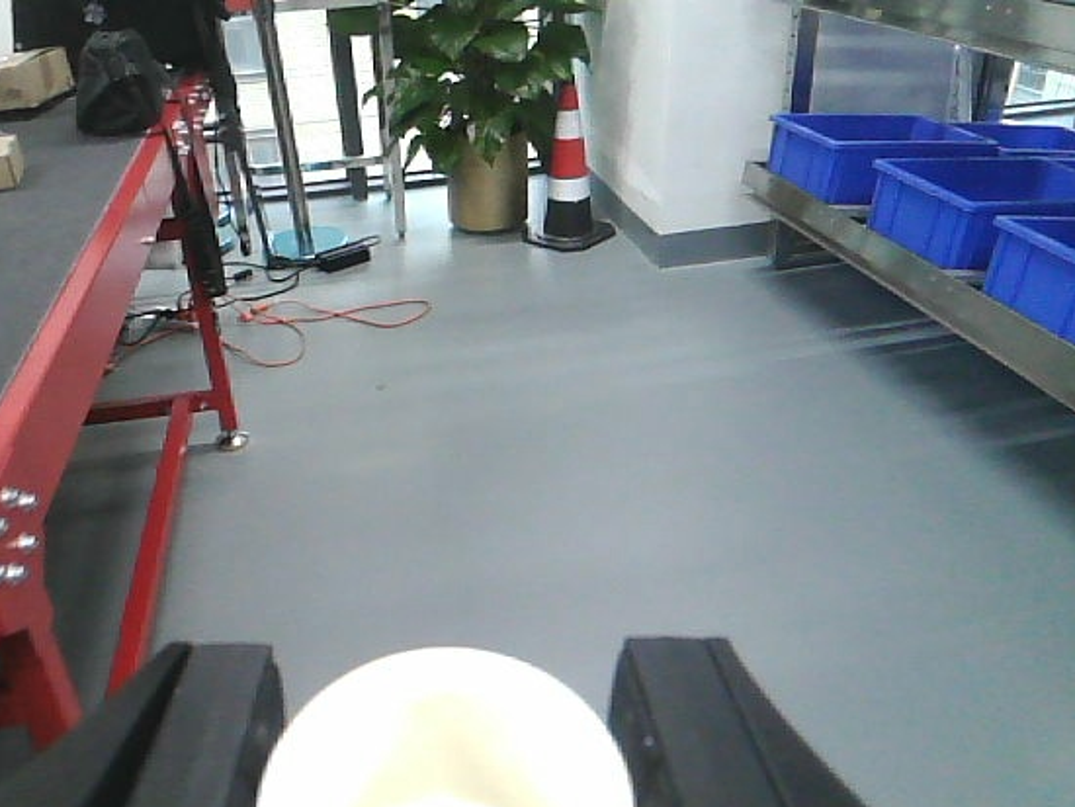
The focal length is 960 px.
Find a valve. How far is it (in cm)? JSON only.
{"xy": [450, 751], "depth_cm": 12.3}
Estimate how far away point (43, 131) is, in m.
1.920
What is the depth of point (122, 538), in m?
2.001
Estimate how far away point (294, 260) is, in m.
3.170
